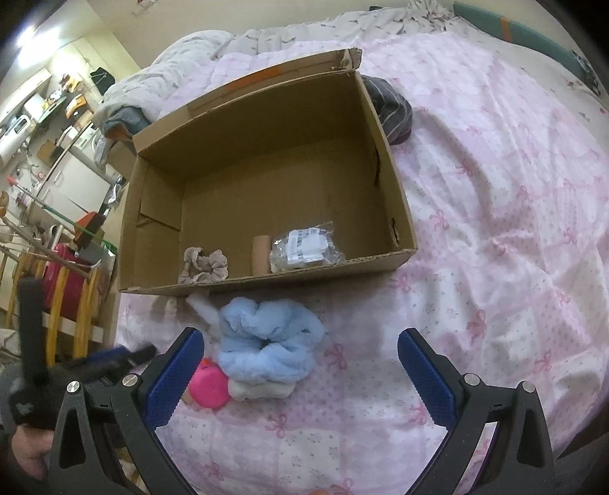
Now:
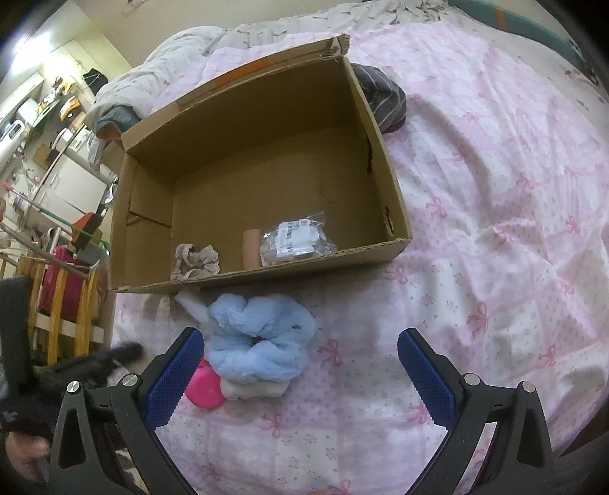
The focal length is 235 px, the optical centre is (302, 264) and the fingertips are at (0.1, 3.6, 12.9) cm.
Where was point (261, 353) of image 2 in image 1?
[271, 354]
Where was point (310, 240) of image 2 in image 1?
[319, 248]
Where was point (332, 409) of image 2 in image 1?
[336, 410]
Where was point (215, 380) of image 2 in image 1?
[222, 381]
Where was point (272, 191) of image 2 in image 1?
[281, 199]
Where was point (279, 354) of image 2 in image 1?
[288, 356]
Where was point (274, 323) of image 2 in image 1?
[284, 326]
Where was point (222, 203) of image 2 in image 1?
[232, 209]
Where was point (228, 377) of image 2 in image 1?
[237, 378]
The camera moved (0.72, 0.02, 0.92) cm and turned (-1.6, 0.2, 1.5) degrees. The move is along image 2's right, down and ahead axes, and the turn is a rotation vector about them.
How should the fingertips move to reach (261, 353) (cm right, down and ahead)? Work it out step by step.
Same point in image 1: (271, 354)
Lens distortion: too large to triangulate
Depth ~ 16.0 cm
Right of the camera ~ -3.0 cm
Down from the camera ~ 6.5 cm
From the fingertips = (right, down, depth) - fingertips = (-3.0, 6.5, 16.0) - (0.1, 3.6, 12.9) = (-3.1, 2.9, 3.1) cm
If I closed now, would that point be between the fingertips? no
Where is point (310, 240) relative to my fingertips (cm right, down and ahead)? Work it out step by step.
Same point in image 1: (319, 248)
Lens distortion: small
Without the rotation = (319, 248) rotated by (1.6, -0.2, -1.5) degrees = (318, 241)
Disparity in x = 318 - 310 = 8 px, too small to triangulate
Depth ~ 19.0 cm
Right of the camera = (x - centre x) * depth / focal length = (310 - 302) * 19.0 / 235 = 0.6 cm
Down from the camera = (y - centre y) * depth / focal length = (240 - 264) * 19.0 / 235 = -1.9 cm
From the fingertips = (right, down, depth) - fingertips = (0.6, -1.9, 19.0) - (0.1, 3.6, 12.9) = (0.5, -5.5, 6.1) cm
If I closed now, would that point be between the fingertips? no
